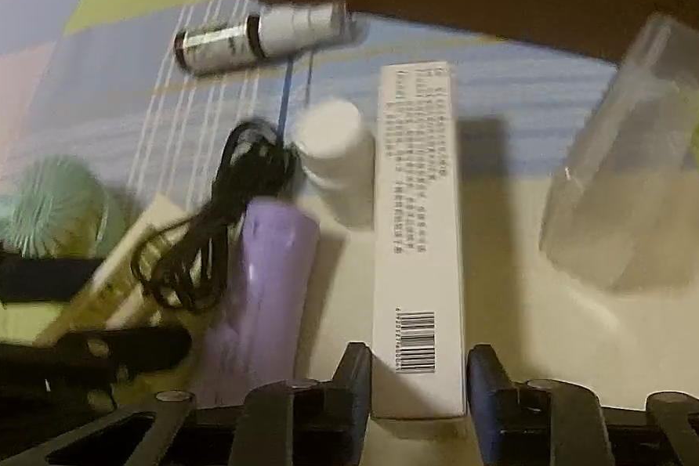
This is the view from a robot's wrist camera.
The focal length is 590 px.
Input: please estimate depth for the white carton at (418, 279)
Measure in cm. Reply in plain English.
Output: Relative to the camera, the white carton at (418, 279) sits at a depth of 14.0 centimeters.
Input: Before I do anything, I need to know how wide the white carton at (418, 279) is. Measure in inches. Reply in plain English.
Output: Width-wise, the white carton at (418, 279) comes in at 0.8 inches.
